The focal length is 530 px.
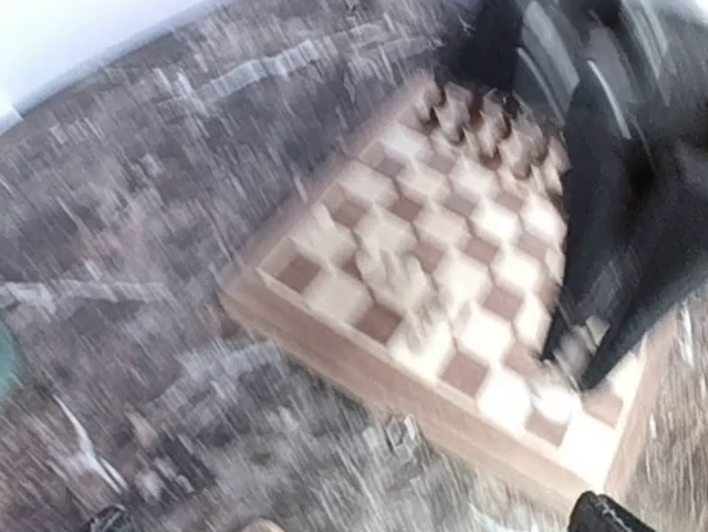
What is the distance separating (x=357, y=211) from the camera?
364 mm

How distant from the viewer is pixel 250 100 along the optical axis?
457 millimetres

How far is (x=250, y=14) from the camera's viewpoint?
0.538m

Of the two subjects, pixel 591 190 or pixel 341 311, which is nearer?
pixel 591 190

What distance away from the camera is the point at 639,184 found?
12.3 cm

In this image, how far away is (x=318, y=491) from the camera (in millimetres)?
285

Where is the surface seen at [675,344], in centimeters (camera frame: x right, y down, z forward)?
(25.4, 6.3, 36.0)

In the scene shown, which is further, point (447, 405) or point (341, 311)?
point (341, 311)

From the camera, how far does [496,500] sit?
0.289 metres

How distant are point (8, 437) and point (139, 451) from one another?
9.3 cm

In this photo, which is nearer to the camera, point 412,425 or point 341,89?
point 412,425

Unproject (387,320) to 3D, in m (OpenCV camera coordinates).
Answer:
(0.021, 0.033, 0.321)

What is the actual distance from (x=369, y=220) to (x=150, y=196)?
6.77 inches

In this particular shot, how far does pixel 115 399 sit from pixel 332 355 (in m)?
0.140

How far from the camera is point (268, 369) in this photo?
0.323m

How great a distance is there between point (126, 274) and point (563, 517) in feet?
1.097

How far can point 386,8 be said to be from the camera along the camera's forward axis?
0.571 meters

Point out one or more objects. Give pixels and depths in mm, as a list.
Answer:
- board [375,266]: 341 mm
